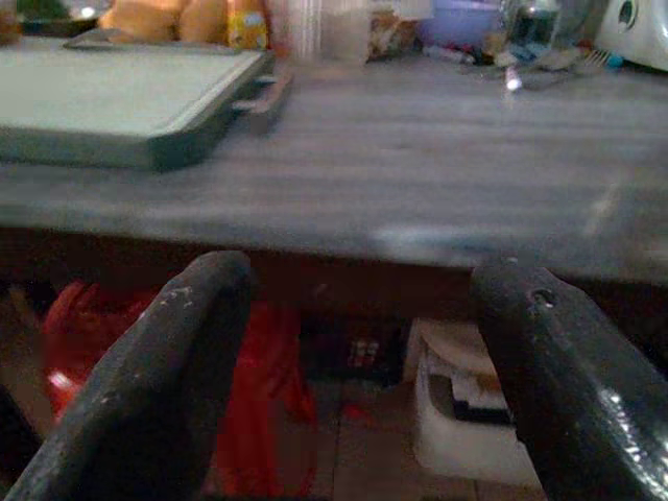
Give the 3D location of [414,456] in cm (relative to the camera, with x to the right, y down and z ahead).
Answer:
(15.1, 39.7, 81.3)

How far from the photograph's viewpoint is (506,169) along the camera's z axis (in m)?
0.276

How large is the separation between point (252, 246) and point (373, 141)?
0.138 metres

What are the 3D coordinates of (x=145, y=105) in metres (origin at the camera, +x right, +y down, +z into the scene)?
(-0.127, -0.096, 0.282)

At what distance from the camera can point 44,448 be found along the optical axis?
0.183 feet

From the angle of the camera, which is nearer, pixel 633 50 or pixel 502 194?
pixel 502 194

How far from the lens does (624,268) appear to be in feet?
0.668

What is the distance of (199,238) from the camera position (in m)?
0.211

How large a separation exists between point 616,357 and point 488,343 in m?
0.033

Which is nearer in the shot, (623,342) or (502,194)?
(623,342)

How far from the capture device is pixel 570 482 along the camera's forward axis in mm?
62

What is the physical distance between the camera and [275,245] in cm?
20.9

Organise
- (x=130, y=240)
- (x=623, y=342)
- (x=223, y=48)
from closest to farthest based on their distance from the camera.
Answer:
(x=623, y=342) → (x=130, y=240) → (x=223, y=48)

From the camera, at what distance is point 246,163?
10.17 inches

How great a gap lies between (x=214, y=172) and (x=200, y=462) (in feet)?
0.658

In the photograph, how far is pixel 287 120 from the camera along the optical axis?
33.0cm

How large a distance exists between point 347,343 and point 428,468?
27.9 centimetres

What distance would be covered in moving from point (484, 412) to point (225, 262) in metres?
0.655

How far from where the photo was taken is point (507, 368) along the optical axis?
82 mm

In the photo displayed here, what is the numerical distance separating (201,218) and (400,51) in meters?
0.465

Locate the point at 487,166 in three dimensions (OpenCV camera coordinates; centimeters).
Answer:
(9.9, -5.5, 27.7)

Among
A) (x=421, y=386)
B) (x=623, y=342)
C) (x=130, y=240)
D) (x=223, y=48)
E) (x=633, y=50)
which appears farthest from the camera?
(x=421, y=386)

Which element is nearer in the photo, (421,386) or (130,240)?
(130,240)
